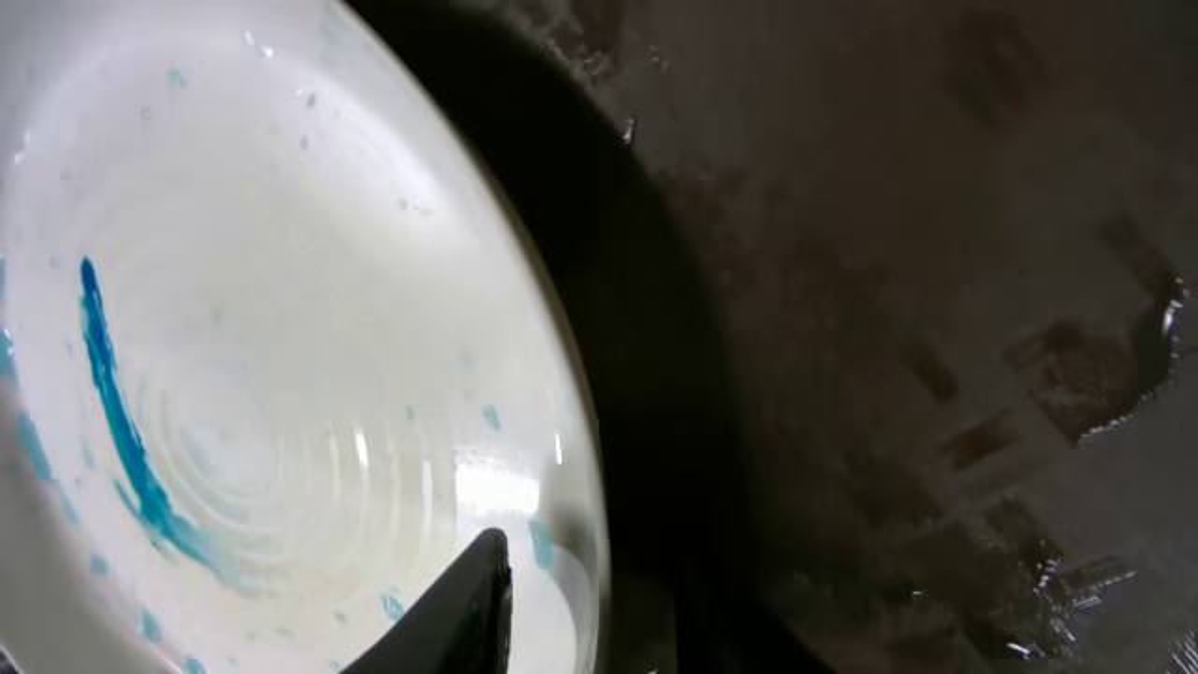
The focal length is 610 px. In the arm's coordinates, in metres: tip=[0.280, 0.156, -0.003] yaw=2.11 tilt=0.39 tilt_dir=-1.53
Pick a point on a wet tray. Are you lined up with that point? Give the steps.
Wet tray: at (899, 281)
Spot straight below the gripper: (596, 551)
Error right in the image: about 0.038 m
Error up in the image: about 0.045 m
Image right, in the arm's axes = (cos(yaw), sin(yaw)) = (cos(2.11), sin(2.11)) = (-0.513, 0.858)
Image up, in the arm's axes = (-sin(yaw), cos(yaw)) = (-0.858, -0.513)
Move = error right * image right + error up * image up = 0.038 * (-0.513, 0.858) + 0.045 * (-0.858, -0.513) = (-0.058, 0.010) m
Target = tip + move = (0.280, 0.156) + (-0.058, 0.010) = (0.222, 0.166) m
Distance to move = sqrt((-0.058)^2 + 0.010^2) = 0.059 m
Lined up (within 0.02 m)? 0.059 >= 0.02, so no
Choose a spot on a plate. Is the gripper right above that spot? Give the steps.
Plate: at (281, 375)
Spot straight below the gripper: (596, 551)
Error right in the image: about -0.066 m
Error up in the image: about 0.021 m
Image right, in the arm's axes = (cos(yaw), sin(yaw)) = (cos(2.11), sin(2.11)) = (-0.513, 0.858)
Image up, in the arm's axes = (-sin(yaw), cos(yaw)) = (-0.858, -0.513)
Move = error right * image right + error up * image up = -0.066 * (-0.513, 0.858) + 0.021 * (-0.858, -0.513) = (0.016, -0.067) m
Target = tip + move = (0.280, 0.156) + (0.016, -0.067) = (0.296, 0.089) m
Distance to move = sqrt(0.016^2 + (-0.067)^2) = 0.069 m
Lined up (within 0.02 m)? 0.069 >= 0.02, so no
